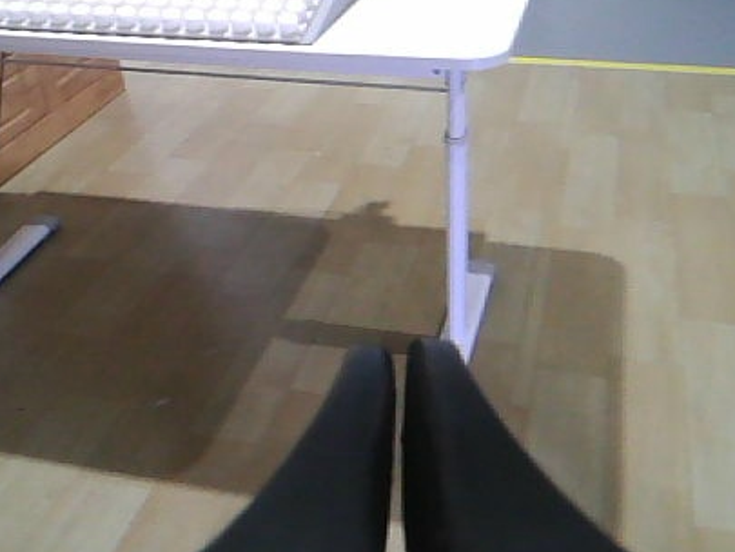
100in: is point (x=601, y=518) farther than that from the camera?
no

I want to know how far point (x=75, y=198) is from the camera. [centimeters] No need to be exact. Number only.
219

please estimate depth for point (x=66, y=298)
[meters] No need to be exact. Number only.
1.82

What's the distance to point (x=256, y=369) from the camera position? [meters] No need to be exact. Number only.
1.61

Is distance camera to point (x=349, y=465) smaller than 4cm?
no

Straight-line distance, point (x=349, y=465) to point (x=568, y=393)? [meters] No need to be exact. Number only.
1.48

